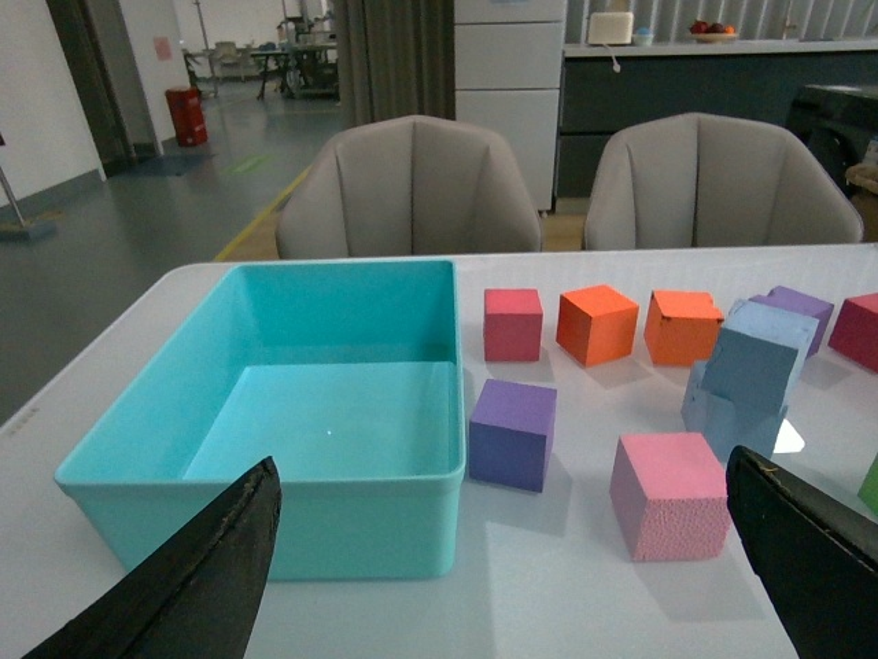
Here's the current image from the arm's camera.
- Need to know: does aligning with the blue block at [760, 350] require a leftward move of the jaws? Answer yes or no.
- No
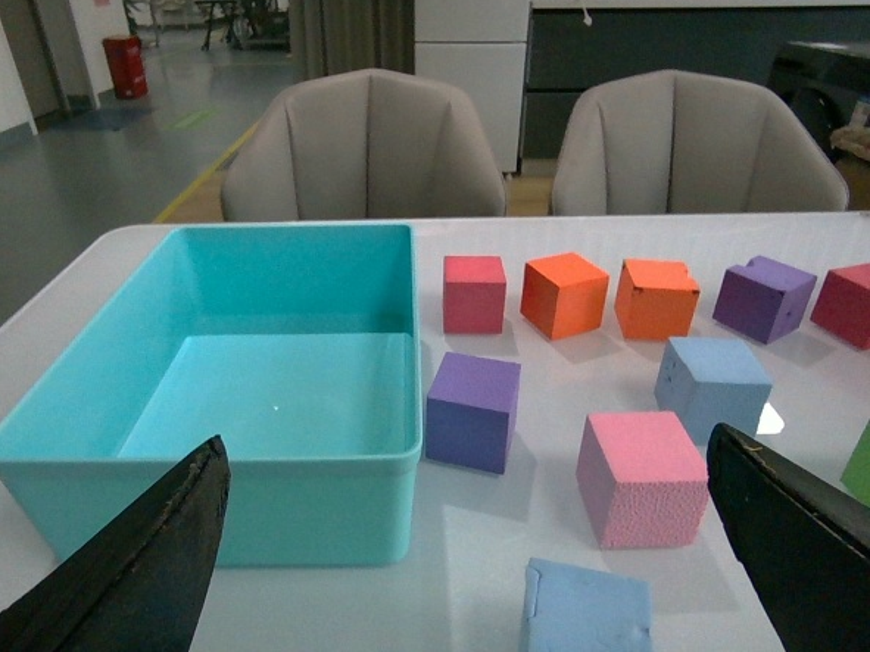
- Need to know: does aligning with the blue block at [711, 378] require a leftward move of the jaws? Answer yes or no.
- No
